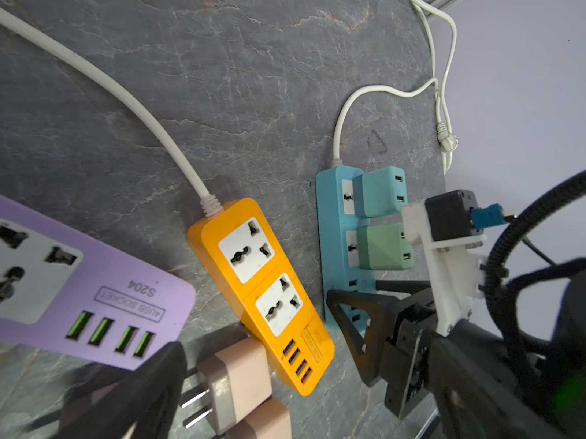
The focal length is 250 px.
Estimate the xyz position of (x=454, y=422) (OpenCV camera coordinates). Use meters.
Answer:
(0.053, 0.062, 0.080)

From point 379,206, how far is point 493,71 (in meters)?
0.451

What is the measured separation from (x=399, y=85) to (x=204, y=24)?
32.3 centimetres

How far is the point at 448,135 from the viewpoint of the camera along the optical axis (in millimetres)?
468

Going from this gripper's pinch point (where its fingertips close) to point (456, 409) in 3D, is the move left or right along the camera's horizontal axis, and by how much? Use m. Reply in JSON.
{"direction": "right", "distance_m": 0.051}

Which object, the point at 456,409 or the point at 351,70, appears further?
the point at 351,70

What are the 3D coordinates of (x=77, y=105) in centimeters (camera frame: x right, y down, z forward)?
(-13.0, -6.4, 15.3)

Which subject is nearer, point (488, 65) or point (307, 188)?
point (307, 188)

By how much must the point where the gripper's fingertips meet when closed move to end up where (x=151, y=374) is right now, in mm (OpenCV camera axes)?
(-46, -5, -18)

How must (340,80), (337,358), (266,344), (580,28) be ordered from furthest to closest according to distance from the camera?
(580,28) > (340,80) > (337,358) > (266,344)

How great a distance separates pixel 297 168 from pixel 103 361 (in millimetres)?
199

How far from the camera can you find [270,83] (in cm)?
24.0

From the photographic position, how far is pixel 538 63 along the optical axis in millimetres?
413

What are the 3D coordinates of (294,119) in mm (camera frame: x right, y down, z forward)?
(2, -97, 256)

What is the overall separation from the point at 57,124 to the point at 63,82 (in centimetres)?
2.5

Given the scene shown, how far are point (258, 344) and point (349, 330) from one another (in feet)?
0.270

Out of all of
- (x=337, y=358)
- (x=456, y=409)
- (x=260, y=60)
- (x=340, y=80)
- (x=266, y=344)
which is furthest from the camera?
(x=340, y=80)

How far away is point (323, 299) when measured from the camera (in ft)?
0.868

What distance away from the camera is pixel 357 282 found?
0.248m

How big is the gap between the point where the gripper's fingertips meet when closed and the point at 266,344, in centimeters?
10.6

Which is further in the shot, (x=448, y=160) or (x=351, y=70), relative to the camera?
(x=448, y=160)

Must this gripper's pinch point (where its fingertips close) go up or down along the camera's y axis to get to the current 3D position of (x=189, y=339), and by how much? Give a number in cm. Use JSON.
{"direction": "down", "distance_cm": 3.2}

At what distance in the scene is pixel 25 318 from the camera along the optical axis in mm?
114

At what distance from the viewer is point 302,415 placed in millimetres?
241

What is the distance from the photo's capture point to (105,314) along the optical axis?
0.131 metres

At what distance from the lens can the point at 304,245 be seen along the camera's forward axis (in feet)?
0.834

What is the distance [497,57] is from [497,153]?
0.172 m
